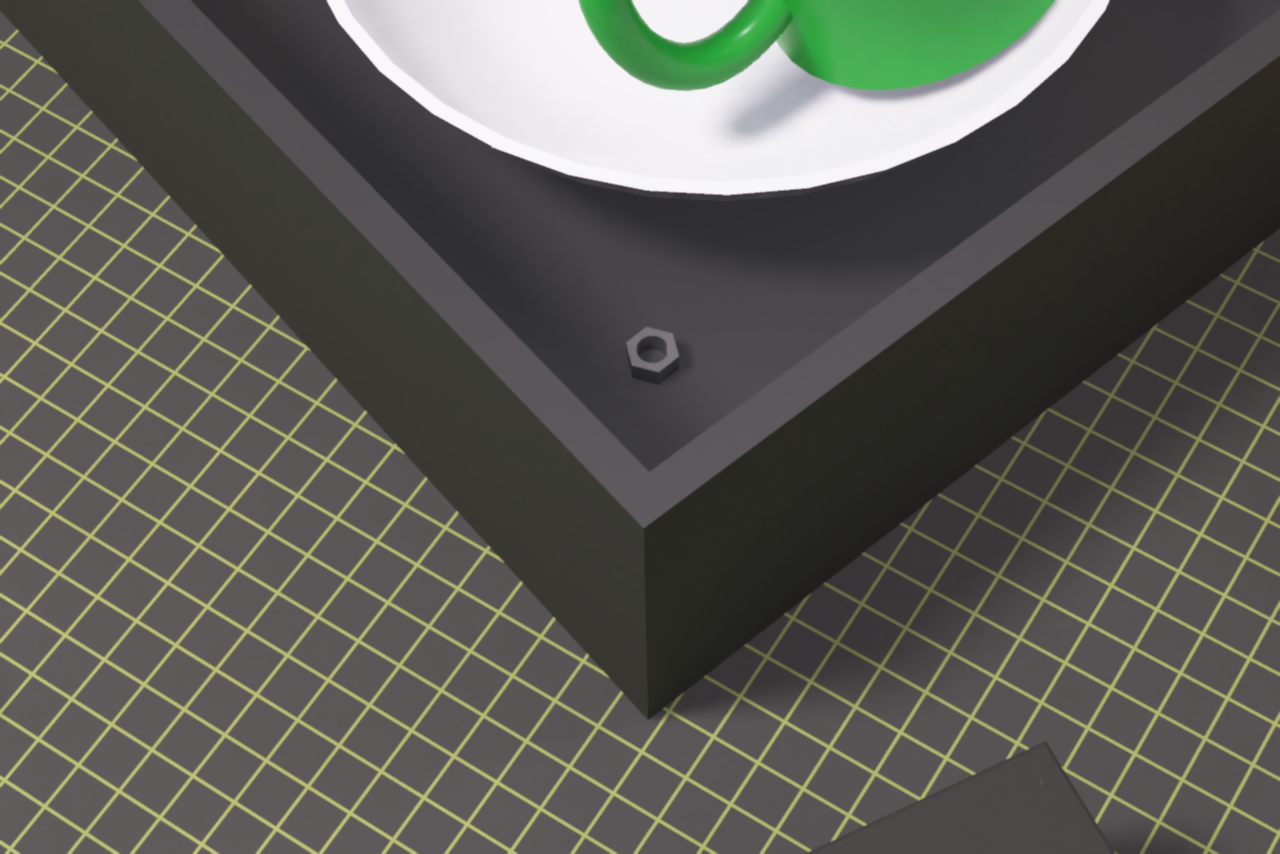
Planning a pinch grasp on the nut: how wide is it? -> The true width of the nut is 1.0 cm.
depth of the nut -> In camera coordinates, the nut has a depth of 46.8 cm.
